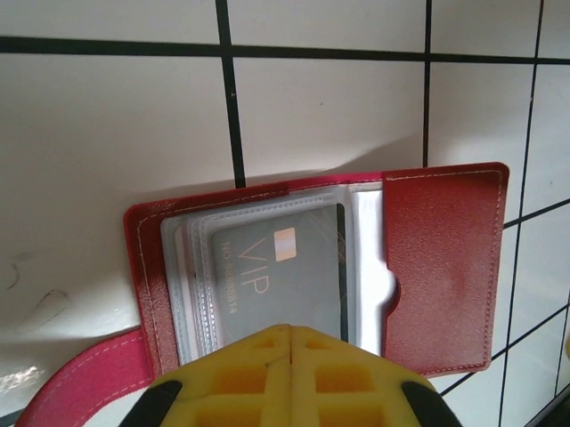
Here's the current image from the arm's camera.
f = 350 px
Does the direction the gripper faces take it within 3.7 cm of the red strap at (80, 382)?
No
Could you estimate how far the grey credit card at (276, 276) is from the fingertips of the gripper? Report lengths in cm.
3.5
